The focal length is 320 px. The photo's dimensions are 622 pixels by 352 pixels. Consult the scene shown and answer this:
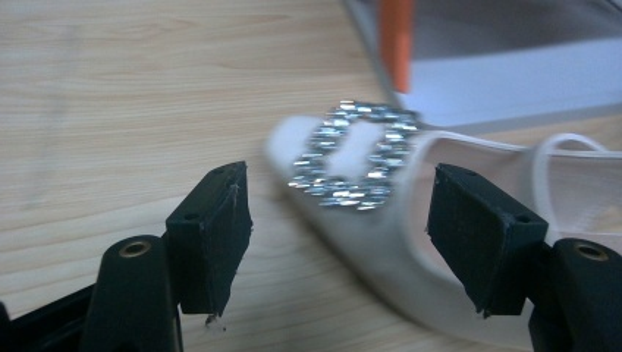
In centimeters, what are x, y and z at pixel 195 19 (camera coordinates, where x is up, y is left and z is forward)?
(12.1, 8.9, 24.4)

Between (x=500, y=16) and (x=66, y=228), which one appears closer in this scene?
(x=66, y=228)

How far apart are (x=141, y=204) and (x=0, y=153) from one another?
8.6cm

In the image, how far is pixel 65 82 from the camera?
0.201 m

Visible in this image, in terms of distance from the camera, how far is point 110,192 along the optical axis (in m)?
0.163

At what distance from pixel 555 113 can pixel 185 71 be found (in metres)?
0.244

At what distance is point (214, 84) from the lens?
208mm

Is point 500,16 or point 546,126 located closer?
point 546,126

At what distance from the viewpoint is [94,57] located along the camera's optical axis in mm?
215

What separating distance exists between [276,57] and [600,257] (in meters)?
0.208

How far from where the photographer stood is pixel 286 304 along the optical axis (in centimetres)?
14.0

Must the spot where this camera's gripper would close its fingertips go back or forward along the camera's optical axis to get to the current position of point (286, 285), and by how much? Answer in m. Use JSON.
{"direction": "forward", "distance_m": 0.031}

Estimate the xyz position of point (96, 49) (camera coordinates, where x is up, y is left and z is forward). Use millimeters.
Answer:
(89, 150, 219)

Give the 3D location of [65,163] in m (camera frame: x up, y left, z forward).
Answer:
(0.007, 0.132, 0.170)

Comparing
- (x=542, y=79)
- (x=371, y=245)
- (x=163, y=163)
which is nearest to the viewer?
(x=371, y=245)

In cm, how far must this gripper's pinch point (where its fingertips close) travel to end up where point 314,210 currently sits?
3.4

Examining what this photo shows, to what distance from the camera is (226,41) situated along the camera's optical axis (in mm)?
232

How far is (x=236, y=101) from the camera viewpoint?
0.660 ft

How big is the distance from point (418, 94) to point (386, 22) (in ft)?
0.160

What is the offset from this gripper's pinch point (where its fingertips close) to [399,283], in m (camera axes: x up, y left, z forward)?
(-0.034, -0.024, 0.008)

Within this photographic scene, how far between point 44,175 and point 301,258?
0.142m

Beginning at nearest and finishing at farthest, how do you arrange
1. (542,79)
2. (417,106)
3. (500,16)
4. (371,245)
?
(371,245) < (417,106) < (542,79) < (500,16)

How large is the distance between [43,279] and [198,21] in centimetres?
19.7

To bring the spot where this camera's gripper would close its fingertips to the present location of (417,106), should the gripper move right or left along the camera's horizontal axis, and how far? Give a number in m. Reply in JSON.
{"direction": "right", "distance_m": 0.057}

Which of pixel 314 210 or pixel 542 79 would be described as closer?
pixel 314 210

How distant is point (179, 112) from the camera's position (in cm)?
19.4

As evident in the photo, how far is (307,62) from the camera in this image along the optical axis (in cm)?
22.5
